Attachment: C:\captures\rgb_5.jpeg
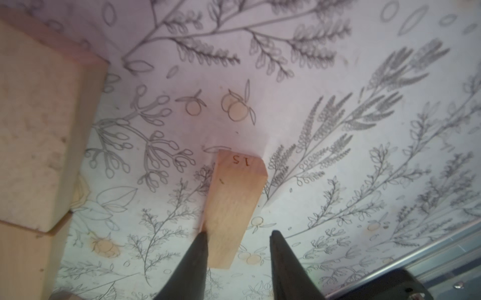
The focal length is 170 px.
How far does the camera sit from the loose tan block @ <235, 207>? 0.087 m
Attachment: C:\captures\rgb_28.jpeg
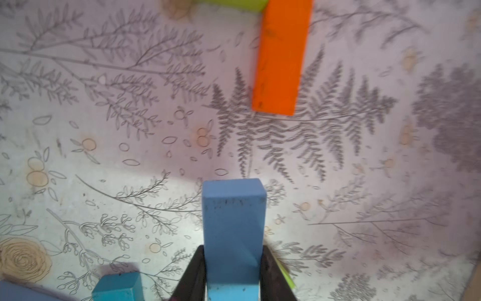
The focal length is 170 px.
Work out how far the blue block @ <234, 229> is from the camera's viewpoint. 0.076 m
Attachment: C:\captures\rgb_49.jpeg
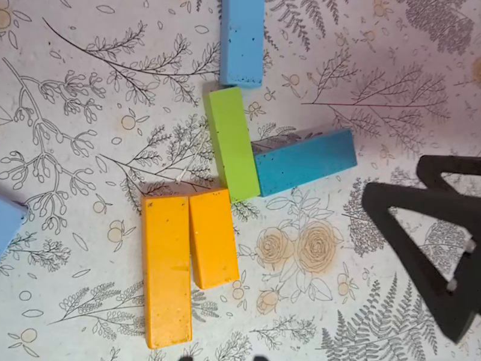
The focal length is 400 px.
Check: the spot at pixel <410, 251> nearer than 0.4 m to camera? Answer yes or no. yes
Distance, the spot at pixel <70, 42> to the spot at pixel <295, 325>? 0.250 m
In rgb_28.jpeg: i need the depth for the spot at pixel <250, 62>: 0.117 m
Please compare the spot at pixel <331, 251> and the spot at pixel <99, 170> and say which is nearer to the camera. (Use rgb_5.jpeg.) the spot at pixel <99, 170>
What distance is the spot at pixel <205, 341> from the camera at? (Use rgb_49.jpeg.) 0.293 m
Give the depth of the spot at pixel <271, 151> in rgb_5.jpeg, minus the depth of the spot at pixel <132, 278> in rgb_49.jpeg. -0.175 m
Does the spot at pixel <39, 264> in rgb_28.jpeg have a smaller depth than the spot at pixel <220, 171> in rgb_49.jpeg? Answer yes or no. yes
